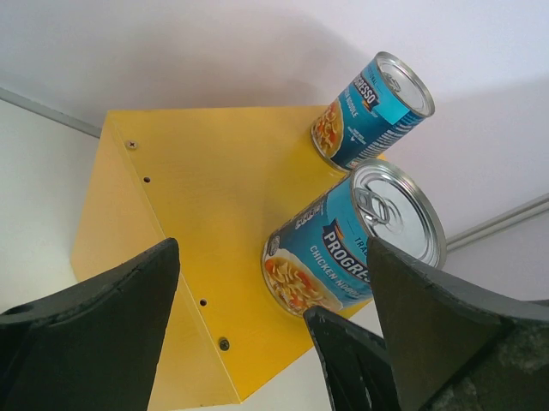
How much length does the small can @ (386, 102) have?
It's 5.3in long.

